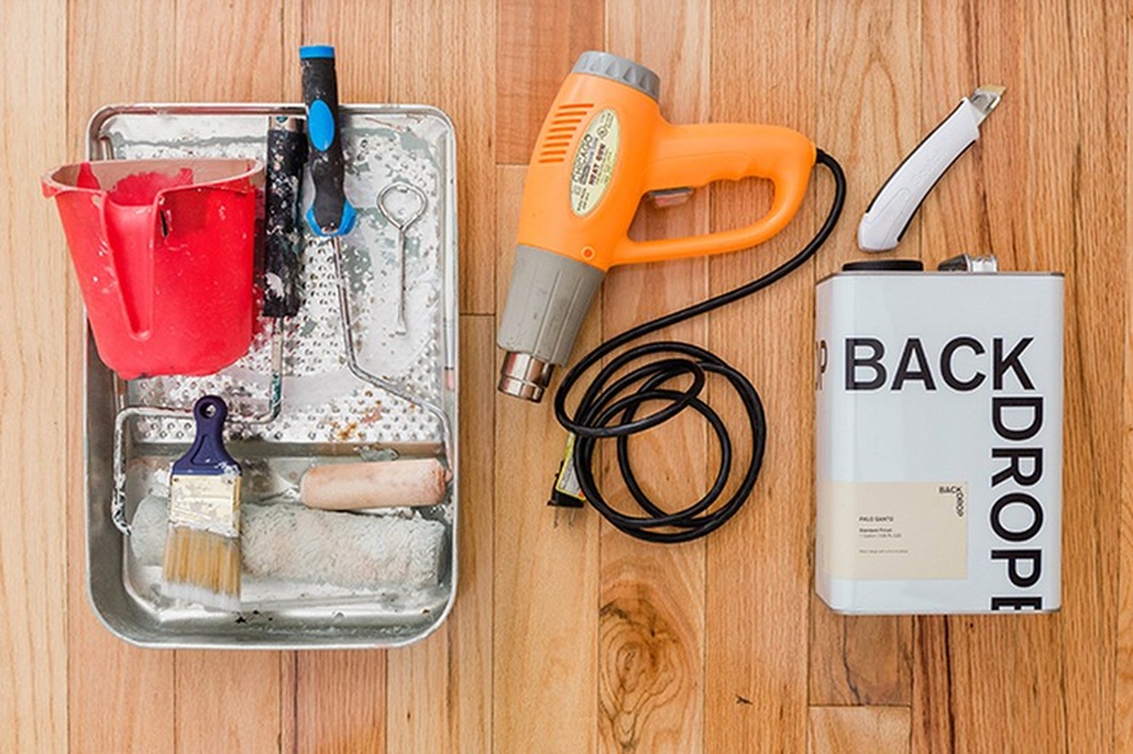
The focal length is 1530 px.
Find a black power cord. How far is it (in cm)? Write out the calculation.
Position in the image: (657, 385)
Edges: (602, 513), (831, 159)
Span in the image = √((831 − 602)² + (513 − 159)²) = 422 px
Actual span ≈ 31.9 cm
Depth = focal length × actual span / span in the image = 1530 × 31.9 / 422 = 115.7 cm
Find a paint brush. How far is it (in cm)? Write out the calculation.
Position in the image: (205, 516)
Edges: (202, 603), (208, 395)
Span in the image = √((208 − 202)² + (603 − 395)²) = 208 px
Actual span ≈ 15.1 cm
Depth = focal length × actual span / span in the image = 1530 × 15.1 / 208 = 111.1 cm
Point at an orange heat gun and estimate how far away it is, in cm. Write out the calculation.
Position in the image: (607, 195)
Edges: (497, 340), (770, 125)
Span in the image = √((770 − 497)² + (340 − 125)²) = 347 px
Actual span ≈ 25.4 cm
Depth = focal length × actual span / span in the image = 1530 × 25.4 / 347 = 112.0 cm
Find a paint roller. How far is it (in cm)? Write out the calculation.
Position in the image: (315, 545)
Edges: (132, 528), (443, 554)
Span in the image = √((443 − 132)² + (554 − 528)²) = 312 px
Actual span ≈ 23.0 cm
Depth = focal length × actual span / span in the image = 1530 × 23.0 / 312 = 112.8 cm
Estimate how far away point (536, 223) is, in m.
1.12
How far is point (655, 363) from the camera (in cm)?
115.7
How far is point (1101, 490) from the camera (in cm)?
118.5
